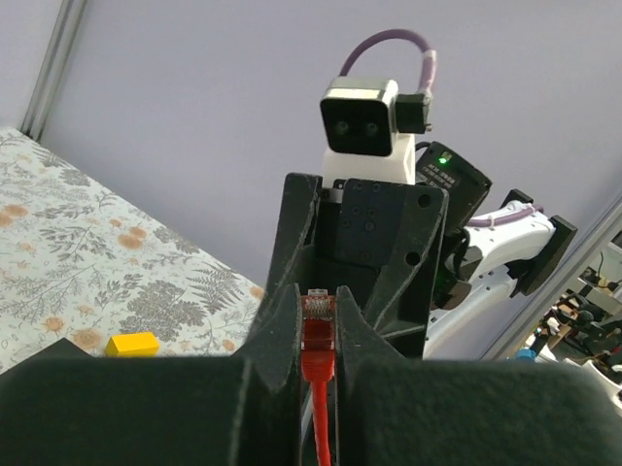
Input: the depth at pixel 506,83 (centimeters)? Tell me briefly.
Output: 68.6 centimetres, roughly.
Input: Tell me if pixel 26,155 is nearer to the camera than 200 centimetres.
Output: Yes.
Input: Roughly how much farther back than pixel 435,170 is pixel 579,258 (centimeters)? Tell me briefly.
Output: I'd say 41.3 centimetres.
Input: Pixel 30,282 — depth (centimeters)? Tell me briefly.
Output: The depth is 51.8 centimetres.
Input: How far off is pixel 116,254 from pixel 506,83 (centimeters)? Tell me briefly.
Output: I get 69.0 centimetres.
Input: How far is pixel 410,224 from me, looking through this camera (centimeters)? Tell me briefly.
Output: Estimated at 21.8 centimetres.
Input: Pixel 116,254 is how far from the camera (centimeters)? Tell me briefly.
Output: Maybe 65.2 centimetres.
